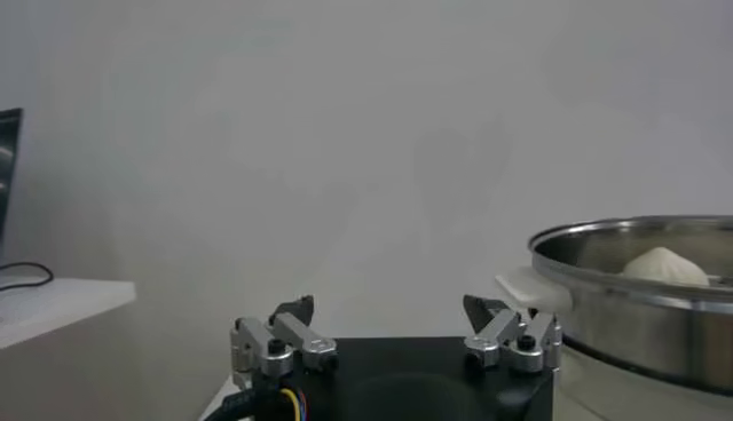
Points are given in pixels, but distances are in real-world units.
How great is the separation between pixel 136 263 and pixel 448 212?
1.830ft

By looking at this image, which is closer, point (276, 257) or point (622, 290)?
point (622, 290)

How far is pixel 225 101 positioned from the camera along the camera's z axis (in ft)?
2.042

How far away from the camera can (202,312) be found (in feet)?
2.239

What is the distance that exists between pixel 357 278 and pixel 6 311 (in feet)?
1.476

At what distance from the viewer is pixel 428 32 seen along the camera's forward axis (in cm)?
59.5

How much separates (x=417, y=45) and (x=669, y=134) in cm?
43.4

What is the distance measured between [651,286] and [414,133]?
425mm

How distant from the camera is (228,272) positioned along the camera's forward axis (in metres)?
0.669

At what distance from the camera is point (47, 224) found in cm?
66.5

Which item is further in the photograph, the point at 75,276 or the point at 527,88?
the point at 75,276

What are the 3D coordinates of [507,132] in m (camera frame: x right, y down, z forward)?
(0.232, -0.138, 0.617)

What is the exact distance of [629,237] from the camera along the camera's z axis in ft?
1.543

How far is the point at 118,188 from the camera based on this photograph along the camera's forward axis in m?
0.651

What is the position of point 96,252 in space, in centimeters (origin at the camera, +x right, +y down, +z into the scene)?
(-48.3, 6.4, 67.0)

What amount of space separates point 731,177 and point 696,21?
256 millimetres

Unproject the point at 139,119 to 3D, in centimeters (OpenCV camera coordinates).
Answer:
(-38.3, -16.4, 63.1)

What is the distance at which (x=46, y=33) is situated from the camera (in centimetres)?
61.5

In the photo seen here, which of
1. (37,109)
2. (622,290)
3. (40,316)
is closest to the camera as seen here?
(622,290)

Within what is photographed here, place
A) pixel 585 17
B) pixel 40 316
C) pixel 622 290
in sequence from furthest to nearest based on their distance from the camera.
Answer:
pixel 585 17 → pixel 40 316 → pixel 622 290

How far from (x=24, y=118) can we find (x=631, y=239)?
94.9 cm

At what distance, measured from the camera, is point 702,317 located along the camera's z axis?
24.3 cm

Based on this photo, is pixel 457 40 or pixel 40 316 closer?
pixel 40 316
